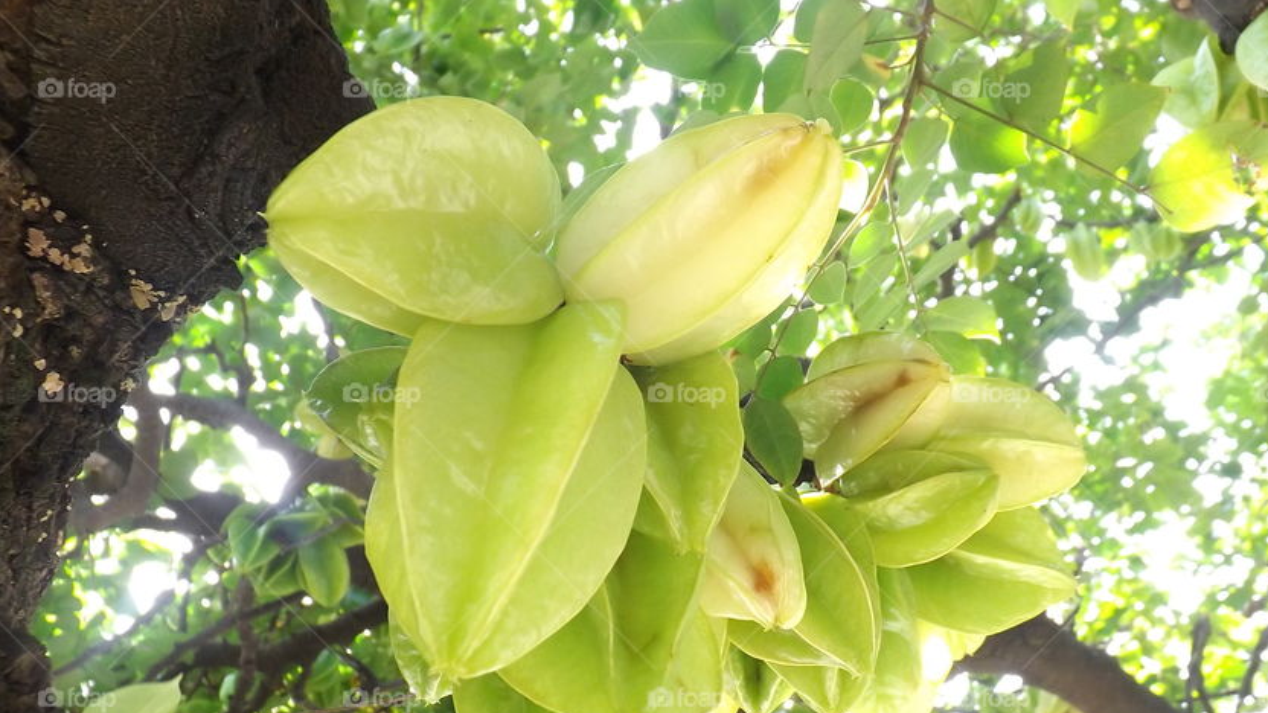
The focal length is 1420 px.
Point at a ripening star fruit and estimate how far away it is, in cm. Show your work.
Position in the image: (506, 485)
Endpoints: (445, 674), (564, 308)
Size in the image = sqrt((564 - 445)^2 + (674 - 308)^2) = 385 px
Physical size: about 10.0 cm
Distance from the camera = focal length * physical size / size in the image = 1420 * 10.0 / 385 = 36.9 cm
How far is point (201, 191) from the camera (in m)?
0.459
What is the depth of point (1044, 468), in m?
0.507
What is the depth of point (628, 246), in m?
0.394
